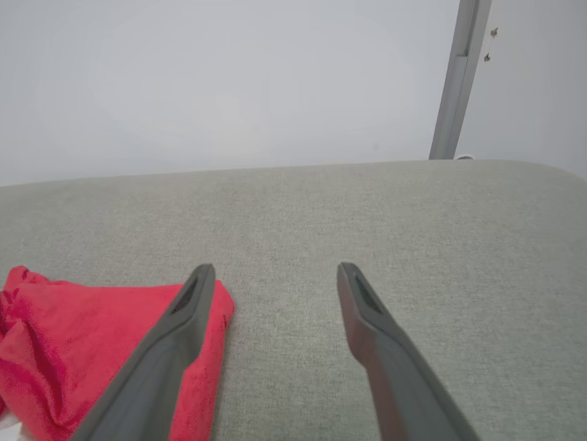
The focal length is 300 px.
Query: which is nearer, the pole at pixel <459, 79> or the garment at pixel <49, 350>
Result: the garment
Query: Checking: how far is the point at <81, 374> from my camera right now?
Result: ~16.0 cm
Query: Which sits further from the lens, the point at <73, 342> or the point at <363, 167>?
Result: the point at <363, 167>
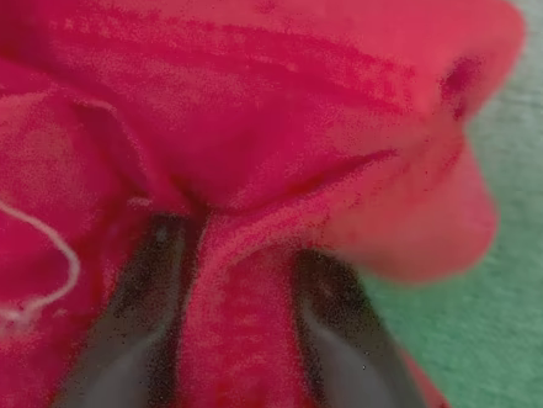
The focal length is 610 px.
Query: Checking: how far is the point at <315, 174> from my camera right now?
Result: ~8.9 cm
